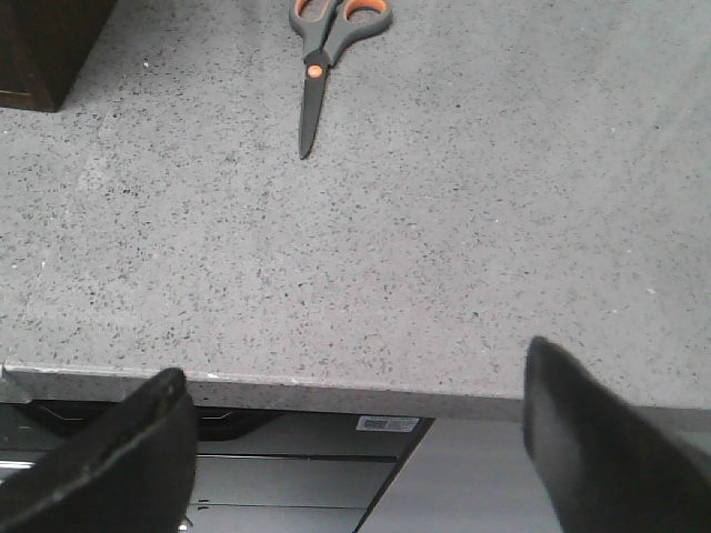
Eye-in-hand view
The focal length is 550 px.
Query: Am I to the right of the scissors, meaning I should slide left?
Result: yes
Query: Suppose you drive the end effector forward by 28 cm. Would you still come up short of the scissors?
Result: yes
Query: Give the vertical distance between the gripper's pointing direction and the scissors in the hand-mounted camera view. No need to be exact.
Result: up: 8 cm
